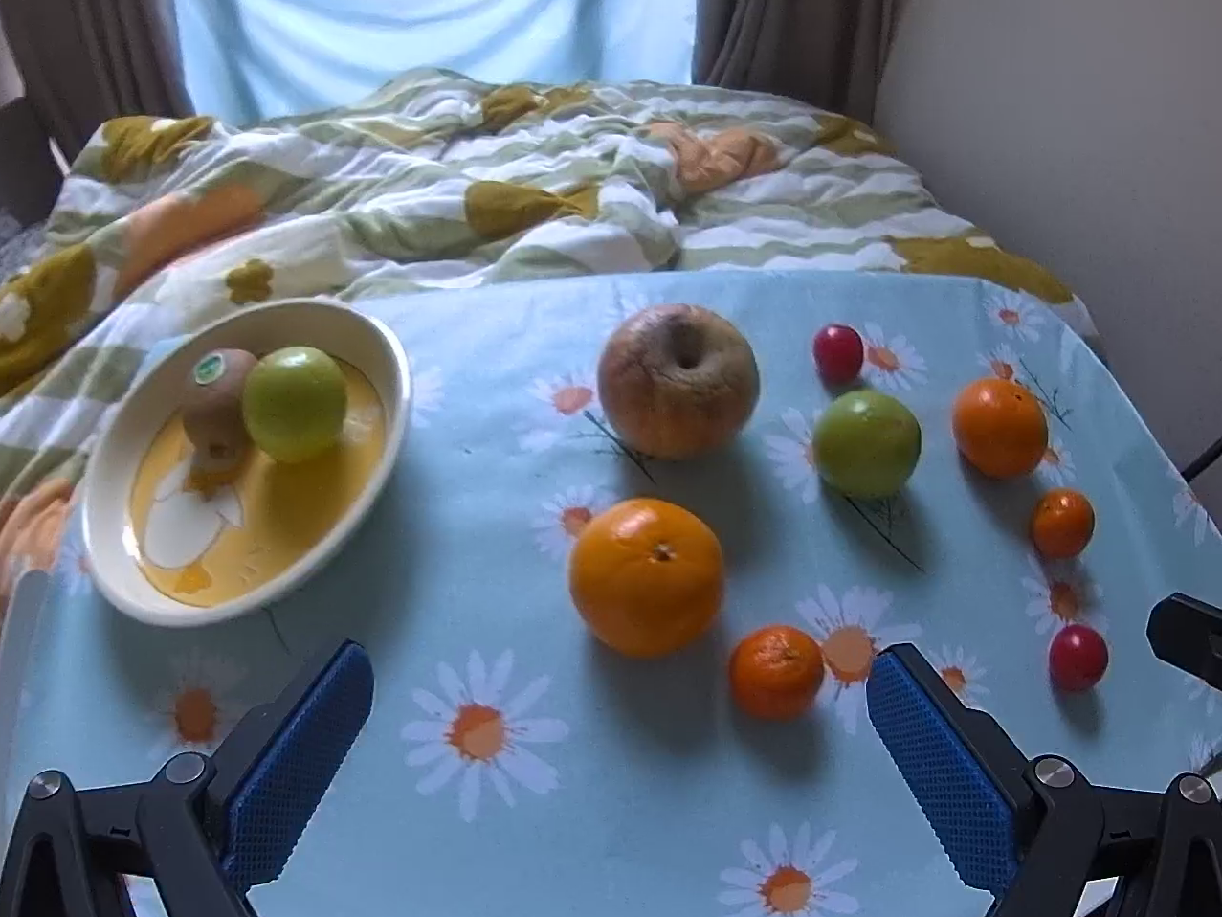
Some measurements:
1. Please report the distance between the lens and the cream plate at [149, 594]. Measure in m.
Somewhere near 0.205m.
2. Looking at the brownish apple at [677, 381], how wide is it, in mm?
Best guess: 70mm.
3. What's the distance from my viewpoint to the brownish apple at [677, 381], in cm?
It's about 23.8cm away.
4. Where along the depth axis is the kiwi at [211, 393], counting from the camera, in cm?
The kiwi at [211, 393] sits about 24.6cm away.
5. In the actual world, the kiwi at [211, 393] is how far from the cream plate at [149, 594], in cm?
Approximately 10.6cm.
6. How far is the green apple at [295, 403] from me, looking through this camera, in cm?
The green apple at [295, 403] sits about 23.2cm away.
